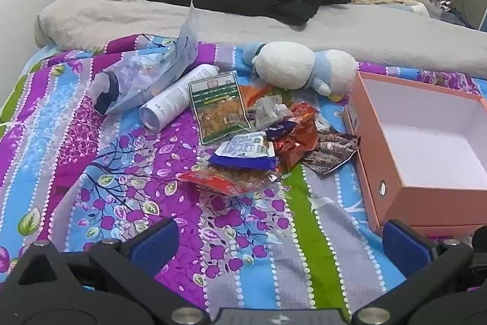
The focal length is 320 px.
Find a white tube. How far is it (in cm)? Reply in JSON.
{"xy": [179, 96], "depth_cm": 58.3}
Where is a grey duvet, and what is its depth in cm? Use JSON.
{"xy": [239, 18], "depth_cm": 87.0}
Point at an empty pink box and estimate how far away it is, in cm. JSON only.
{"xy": [443, 153], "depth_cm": 64.0}
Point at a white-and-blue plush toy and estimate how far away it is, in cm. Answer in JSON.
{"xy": [304, 64], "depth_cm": 65.9}
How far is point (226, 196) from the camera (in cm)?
46.5
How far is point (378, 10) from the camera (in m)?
1.082
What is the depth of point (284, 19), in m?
0.903
